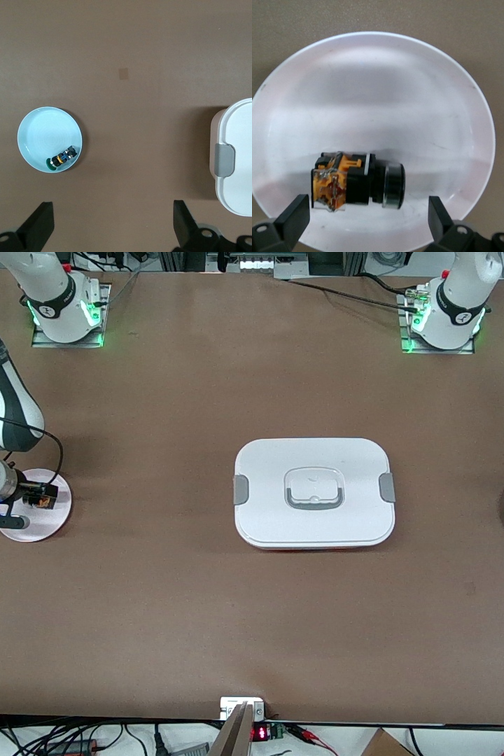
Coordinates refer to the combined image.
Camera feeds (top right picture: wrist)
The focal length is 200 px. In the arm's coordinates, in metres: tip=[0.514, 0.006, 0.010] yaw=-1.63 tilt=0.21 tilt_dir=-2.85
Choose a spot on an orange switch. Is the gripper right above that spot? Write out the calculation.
Orange switch: at (356, 181)
Going straight down, the gripper lands at: (370, 193)
Gap right in the picture: about -0.009 m
Gap up in the picture: about 0.030 m
Picture right, in the arm's axes = (cos(yaw), sin(yaw)) = (cos(-1.63), sin(-1.63)) = (-0.059, -0.998)
Picture up, in the arm's axes = (-sin(yaw), cos(yaw)) = (0.998, -0.059)
Move = gap right * picture right + gap up * picture up = -0.009 * (-0.059, -0.998) + 0.030 * (0.998, -0.059) = (0.030, 0.007) m
Target = tip + move = (0.514, 0.006) + (0.030, 0.007) = (0.544, 0.013) m
Length of the move = sqrt(0.030^2 + 0.007^2) = 0.031 m
Lined up (within 0.02 m)? 0.031 >= 0.02, so no
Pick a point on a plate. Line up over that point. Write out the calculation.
Plate: at (367, 94)
Going straight down, the gripper lands at: (370, 193)
Gap right in the picture: about 0.001 m
Gap up in the picture: about 0.084 m
Picture right, in the arm's axes = (cos(yaw), sin(yaw)) = (cos(-1.63), sin(-1.63)) = (-0.059, -0.998)
Picture up, in the arm's axes = (-sin(yaw), cos(yaw)) = (0.998, -0.059)
Move = gap right * picture right + gap up * picture up = 0.001 * (-0.059, -0.998) + 0.084 * (0.998, -0.059) = (0.084, -0.006) m
Target = tip + move = (0.514, 0.006) + (0.084, -0.006) = (0.598, 0.000) m
Length of the move = sqrt(0.084^2 + (-0.006)^2) = 0.084 m
Lined up to begin with (within 0.02 m)? 0.084 >= 0.02, so no
